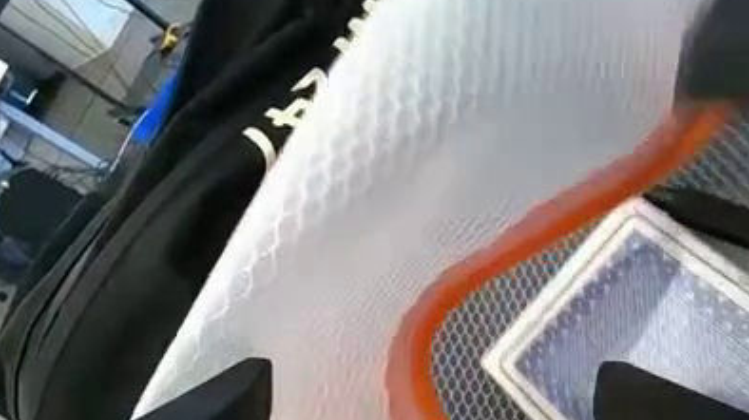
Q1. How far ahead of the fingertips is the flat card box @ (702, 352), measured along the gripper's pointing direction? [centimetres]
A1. Approx. 7.2 centimetres.

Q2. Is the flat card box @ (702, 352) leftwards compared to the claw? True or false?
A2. false

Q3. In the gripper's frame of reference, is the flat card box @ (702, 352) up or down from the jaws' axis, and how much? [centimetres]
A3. 2.6 centimetres down.

